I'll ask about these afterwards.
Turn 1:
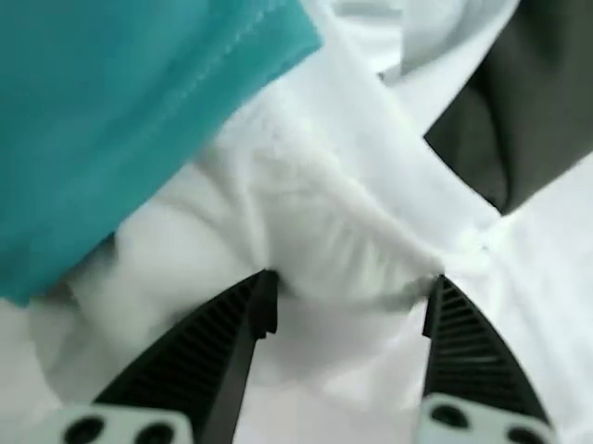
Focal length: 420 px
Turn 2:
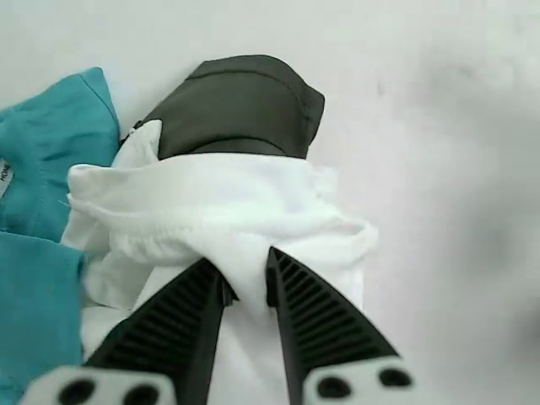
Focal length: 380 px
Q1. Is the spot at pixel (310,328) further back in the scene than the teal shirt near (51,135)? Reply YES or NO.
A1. NO

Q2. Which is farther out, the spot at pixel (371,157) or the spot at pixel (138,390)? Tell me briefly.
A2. The spot at pixel (371,157) is the more distant one.

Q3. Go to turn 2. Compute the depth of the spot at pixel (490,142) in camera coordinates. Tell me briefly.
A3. I'd estimate 25.0 cm.

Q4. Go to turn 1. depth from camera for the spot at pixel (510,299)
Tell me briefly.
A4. Depth: 15.7 cm.

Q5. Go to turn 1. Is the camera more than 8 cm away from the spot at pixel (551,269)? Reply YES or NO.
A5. YES

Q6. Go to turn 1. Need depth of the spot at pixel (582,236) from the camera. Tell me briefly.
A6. 14.8 cm or so.

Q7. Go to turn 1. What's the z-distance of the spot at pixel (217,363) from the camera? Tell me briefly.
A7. Close to 10.0 cm.

